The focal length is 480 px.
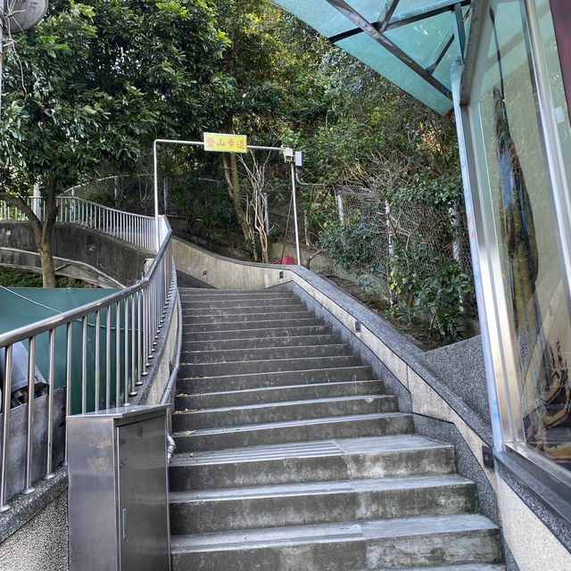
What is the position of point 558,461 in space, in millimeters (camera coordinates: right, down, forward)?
(1151, 742, 2027)

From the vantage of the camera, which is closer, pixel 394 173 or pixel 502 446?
pixel 502 446

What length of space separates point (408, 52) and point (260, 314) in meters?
4.01

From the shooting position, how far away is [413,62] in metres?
3.62

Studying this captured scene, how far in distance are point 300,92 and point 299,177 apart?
2834mm

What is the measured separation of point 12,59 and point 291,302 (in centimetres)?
563

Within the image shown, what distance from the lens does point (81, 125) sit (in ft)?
28.3

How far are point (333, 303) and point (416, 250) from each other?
4.40 feet

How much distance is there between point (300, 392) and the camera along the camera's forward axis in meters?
4.50

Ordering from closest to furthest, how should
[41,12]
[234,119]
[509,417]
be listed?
[509,417]
[41,12]
[234,119]

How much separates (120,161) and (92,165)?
615 mm

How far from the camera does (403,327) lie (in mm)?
5992

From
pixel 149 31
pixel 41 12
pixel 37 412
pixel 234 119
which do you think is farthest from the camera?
pixel 234 119

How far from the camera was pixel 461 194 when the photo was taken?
458 centimetres

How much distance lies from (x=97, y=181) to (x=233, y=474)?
13.5 metres

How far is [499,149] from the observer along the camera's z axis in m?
2.56

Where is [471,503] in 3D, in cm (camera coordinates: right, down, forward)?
(118, 138, 305)

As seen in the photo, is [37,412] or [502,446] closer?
[37,412]

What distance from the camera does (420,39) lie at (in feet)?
11.3

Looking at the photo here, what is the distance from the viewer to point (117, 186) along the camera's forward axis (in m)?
15.1

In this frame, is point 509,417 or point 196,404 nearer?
point 509,417

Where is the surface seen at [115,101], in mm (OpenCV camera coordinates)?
(-3349, -3630, 9492)

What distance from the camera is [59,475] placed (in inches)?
82.2
